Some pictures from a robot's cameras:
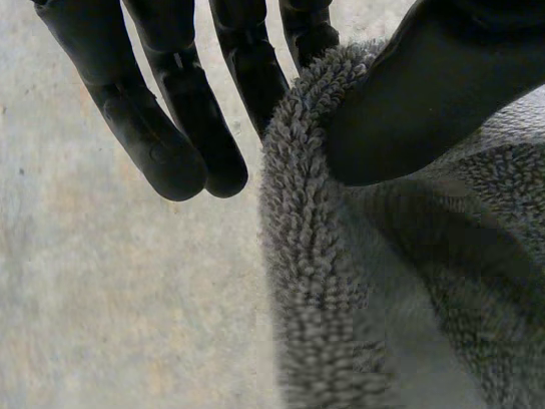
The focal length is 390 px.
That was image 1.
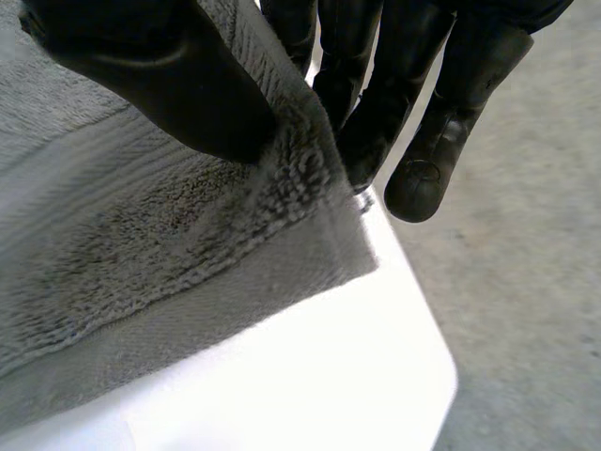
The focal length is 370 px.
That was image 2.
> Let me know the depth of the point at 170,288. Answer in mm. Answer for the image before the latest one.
567
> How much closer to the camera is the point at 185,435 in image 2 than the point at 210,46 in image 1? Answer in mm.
346
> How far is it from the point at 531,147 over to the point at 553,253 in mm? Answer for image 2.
163
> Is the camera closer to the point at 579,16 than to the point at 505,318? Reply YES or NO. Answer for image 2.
YES.
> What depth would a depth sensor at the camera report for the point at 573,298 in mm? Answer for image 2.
551
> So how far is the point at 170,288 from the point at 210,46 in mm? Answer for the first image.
378
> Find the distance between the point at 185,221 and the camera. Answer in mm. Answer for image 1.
582
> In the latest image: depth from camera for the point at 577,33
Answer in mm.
491
